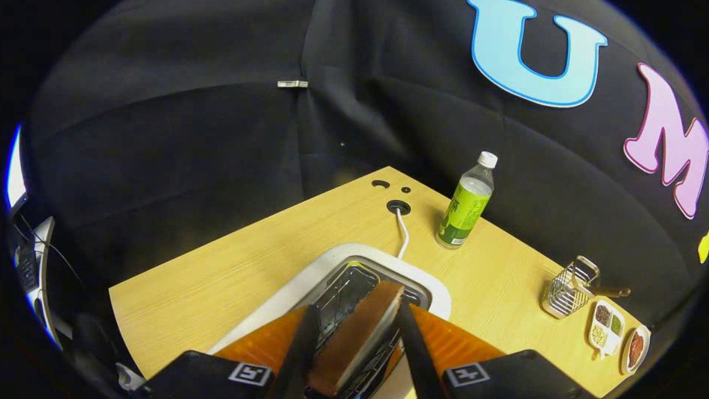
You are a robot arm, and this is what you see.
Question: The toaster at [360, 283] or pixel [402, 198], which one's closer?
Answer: The toaster at [360, 283]

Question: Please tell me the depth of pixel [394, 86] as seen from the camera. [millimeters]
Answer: 627 mm

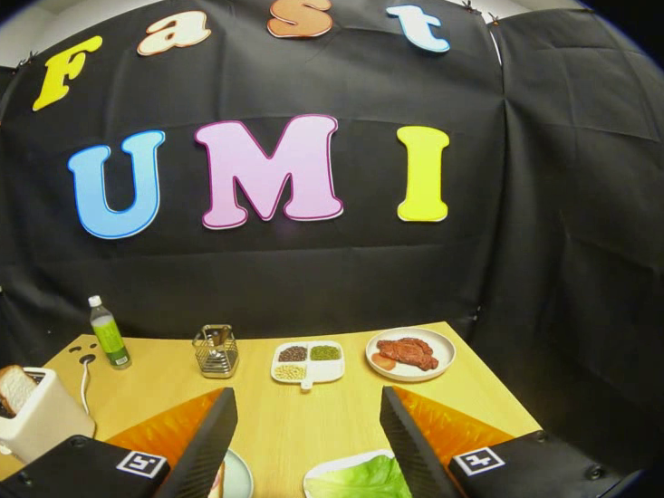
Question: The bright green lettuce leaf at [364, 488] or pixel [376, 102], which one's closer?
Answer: The bright green lettuce leaf at [364, 488]

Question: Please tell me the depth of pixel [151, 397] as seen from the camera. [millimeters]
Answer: 468 mm

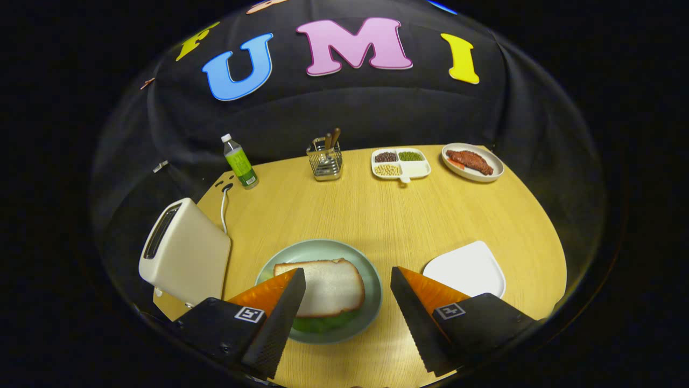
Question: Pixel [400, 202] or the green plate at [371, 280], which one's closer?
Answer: The green plate at [371, 280]

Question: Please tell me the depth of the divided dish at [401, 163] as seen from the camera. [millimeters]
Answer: 475 mm

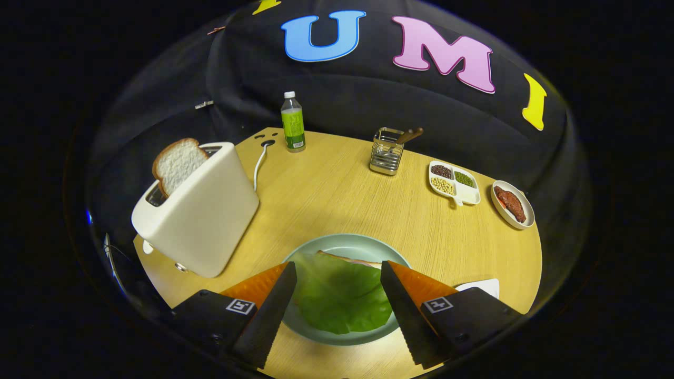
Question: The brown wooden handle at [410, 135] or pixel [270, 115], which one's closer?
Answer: The brown wooden handle at [410, 135]

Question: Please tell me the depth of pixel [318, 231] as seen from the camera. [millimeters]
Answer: 307 mm

